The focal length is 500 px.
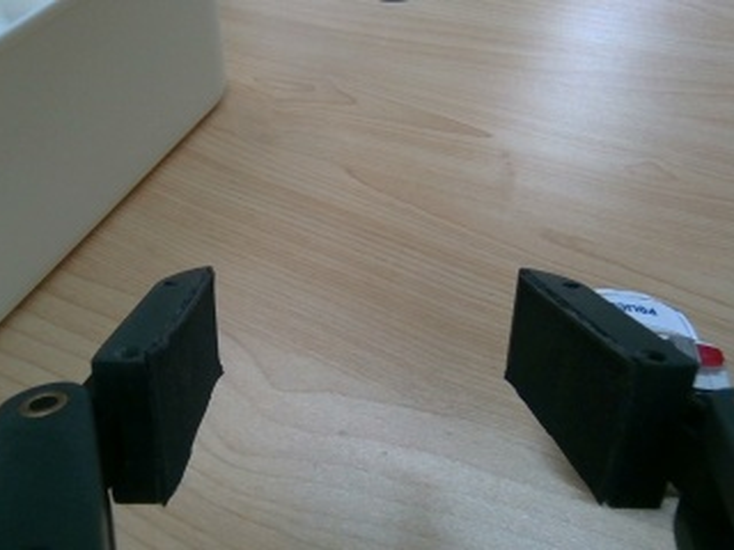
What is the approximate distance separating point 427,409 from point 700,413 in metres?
0.10

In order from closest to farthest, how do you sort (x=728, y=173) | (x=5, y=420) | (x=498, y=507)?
(x=5, y=420), (x=498, y=507), (x=728, y=173)

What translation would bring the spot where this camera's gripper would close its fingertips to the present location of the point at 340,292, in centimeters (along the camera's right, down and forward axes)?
(-0.9, 0.0, 8.2)

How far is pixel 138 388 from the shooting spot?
65 millimetres

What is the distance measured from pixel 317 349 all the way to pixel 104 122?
11.8cm

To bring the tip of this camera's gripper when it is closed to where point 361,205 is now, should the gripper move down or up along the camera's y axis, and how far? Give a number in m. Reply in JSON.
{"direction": "up", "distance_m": 0.037}

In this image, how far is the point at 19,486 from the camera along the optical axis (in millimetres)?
49

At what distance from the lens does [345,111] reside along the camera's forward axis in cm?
26.0

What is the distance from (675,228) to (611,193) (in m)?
0.03

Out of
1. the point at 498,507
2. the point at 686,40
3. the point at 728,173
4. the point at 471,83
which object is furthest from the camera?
the point at 686,40

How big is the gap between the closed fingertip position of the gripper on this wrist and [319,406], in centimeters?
6.9

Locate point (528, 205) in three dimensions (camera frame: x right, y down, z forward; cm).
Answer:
(7.0, -3.1, 22.6)

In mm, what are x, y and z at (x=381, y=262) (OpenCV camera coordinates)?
(6, -5, 204)

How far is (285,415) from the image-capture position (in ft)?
0.54

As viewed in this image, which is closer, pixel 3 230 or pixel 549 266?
pixel 3 230

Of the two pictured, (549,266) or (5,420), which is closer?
(5,420)

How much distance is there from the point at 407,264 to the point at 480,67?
0.15 meters

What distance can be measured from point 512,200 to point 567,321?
0.498ft

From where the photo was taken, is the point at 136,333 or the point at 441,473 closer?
the point at 136,333

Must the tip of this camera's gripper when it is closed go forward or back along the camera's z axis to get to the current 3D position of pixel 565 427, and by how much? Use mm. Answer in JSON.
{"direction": "back", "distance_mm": 28}

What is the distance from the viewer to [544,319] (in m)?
0.09

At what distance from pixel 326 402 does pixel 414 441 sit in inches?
1.23

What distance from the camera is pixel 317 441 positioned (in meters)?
0.16

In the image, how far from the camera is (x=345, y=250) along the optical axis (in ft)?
0.68

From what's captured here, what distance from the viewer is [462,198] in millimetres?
227

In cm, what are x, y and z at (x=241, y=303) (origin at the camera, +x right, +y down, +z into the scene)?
(-4.9, 1.1, 19.0)

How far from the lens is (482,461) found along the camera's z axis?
16.1 cm
